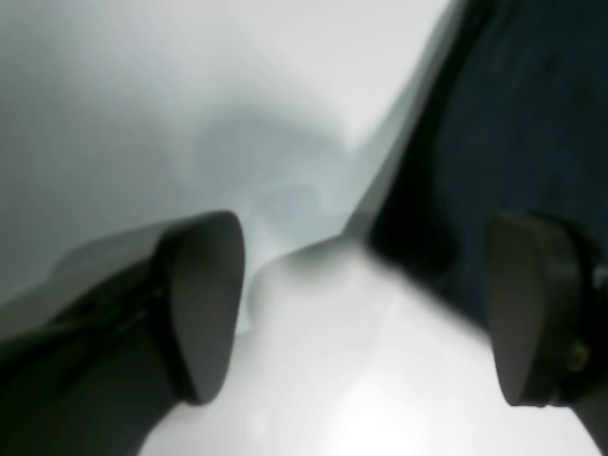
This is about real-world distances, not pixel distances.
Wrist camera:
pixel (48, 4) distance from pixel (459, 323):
145 mm.
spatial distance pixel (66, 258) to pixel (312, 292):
62 mm.
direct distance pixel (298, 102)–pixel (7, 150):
73 mm.
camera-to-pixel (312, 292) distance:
133 mm.
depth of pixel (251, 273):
129 mm.
